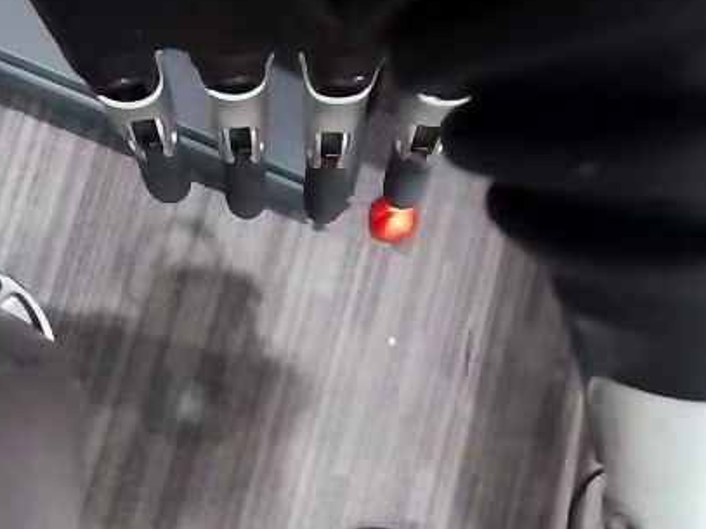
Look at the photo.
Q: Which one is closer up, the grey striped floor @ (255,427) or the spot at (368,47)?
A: the spot at (368,47)
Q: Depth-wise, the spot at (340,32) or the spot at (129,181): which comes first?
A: the spot at (340,32)
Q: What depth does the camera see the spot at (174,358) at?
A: 56.4 cm
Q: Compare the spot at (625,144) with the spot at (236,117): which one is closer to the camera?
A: the spot at (625,144)
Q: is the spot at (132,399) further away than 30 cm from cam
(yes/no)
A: yes
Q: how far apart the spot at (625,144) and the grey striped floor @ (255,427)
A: 58.1 cm
